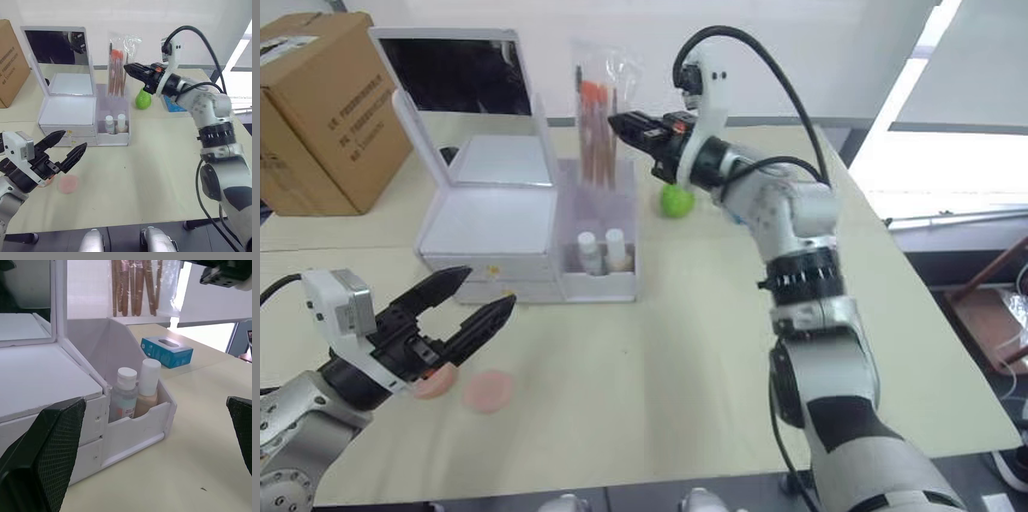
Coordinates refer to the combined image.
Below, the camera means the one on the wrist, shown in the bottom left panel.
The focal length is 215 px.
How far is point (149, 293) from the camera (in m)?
0.950
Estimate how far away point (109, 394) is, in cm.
20.6
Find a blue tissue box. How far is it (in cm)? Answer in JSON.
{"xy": [166, 350], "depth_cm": 54.3}
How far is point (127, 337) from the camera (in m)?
0.333
